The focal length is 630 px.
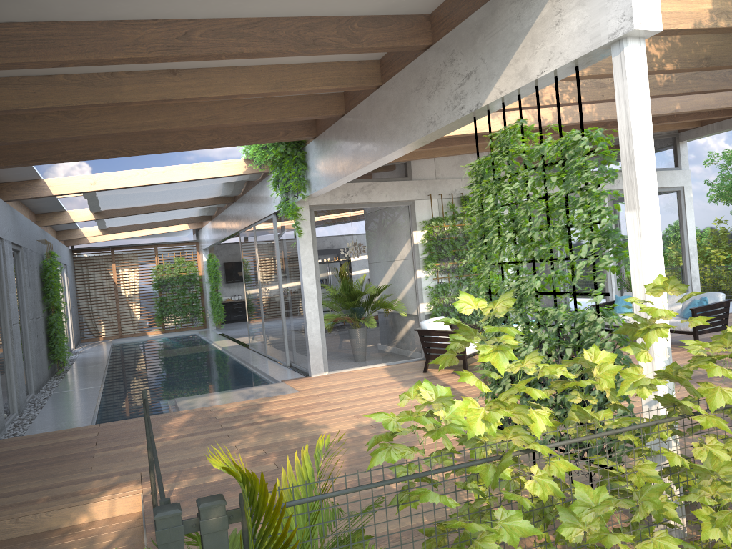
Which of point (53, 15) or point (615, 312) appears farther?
point (53, 15)

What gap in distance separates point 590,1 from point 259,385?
7.79m

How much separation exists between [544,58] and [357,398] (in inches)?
198

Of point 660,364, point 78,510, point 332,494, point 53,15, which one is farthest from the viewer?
point 78,510

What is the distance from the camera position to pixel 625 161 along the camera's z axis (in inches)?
136

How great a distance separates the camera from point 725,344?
278 cm

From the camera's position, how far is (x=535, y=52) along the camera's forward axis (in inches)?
158

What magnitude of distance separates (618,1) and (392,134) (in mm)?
3021

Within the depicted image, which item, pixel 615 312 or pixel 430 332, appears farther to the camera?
pixel 430 332

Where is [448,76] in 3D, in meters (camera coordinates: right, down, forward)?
(0.66, -1.58, 5.07)

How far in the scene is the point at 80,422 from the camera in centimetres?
798

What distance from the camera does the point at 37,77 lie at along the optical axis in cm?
526

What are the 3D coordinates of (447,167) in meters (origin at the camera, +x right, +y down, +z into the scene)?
(1.38, -1.81, 10.75)

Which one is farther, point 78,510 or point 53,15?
point 78,510

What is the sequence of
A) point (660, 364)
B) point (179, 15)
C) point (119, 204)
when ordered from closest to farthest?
1. point (660, 364)
2. point (179, 15)
3. point (119, 204)

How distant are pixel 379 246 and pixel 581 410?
7.83 meters

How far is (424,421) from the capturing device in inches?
79.1

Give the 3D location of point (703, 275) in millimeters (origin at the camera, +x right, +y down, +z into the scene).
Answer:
(9066, 29, 17016)

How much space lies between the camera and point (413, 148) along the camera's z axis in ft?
19.9

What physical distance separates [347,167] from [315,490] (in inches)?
208

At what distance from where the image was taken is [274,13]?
476cm

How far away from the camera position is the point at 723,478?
7.55ft

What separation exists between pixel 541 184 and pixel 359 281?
19.6 feet
